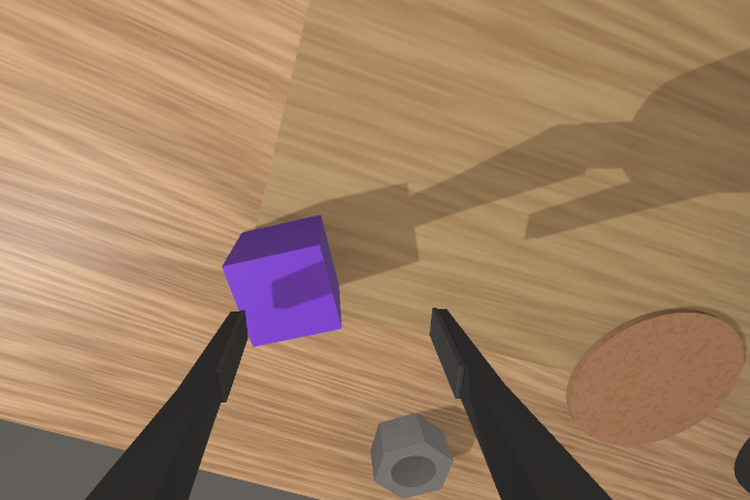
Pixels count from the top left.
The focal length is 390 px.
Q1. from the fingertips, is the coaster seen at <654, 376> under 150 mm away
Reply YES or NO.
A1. NO

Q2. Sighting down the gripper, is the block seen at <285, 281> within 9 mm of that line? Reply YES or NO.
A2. NO

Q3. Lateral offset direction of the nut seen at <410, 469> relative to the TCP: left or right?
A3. right

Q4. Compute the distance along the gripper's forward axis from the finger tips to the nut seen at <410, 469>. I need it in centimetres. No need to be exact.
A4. 4 cm

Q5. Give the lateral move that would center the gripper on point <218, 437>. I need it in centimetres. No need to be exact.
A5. 7 cm to the left

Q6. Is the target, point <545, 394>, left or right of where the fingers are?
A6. right

